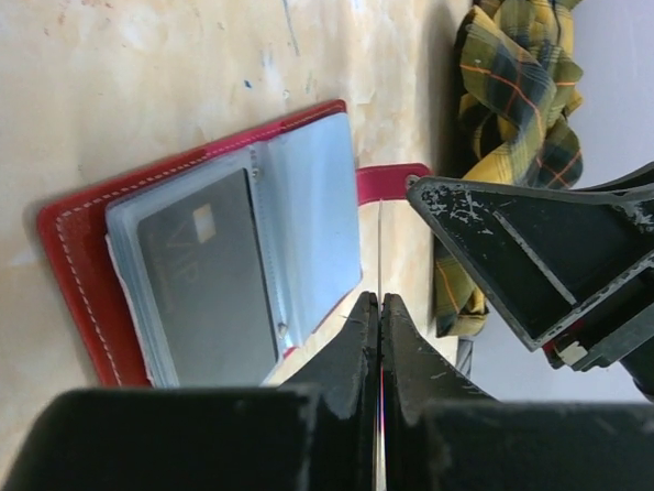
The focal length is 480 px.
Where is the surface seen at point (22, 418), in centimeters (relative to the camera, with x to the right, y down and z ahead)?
(-7.4, 4.3, 12.5)

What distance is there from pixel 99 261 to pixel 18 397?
37 millimetres

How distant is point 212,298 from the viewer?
164 millimetres

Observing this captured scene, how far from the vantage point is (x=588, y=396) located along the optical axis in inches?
23.77

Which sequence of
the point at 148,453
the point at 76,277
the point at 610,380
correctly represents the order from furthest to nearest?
the point at 610,380
the point at 76,277
the point at 148,453

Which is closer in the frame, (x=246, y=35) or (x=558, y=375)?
(x=246, y=35)

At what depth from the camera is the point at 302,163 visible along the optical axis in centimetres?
20.2

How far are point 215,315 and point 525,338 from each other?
4.50 inches

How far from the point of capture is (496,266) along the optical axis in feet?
0.62

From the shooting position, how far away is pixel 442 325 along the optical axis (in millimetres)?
445

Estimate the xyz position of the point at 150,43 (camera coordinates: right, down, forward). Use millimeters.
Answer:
(-51, -59, 143)

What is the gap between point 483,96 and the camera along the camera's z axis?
0.34 metres

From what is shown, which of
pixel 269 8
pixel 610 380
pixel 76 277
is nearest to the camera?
pixel 76 277

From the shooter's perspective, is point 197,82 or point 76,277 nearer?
point 76,277

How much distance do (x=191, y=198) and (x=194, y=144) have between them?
23mm

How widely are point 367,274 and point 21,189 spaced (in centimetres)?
21.3

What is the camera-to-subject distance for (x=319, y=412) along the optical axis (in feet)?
0.12

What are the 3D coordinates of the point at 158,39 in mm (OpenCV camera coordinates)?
(-49, -61, 146)

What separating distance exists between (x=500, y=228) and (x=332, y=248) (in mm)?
82

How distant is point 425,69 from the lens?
35.7 cm

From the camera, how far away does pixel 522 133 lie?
1.096 feet

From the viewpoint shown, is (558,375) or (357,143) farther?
(558,375)

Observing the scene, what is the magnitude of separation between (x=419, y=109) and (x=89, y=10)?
0.27 m
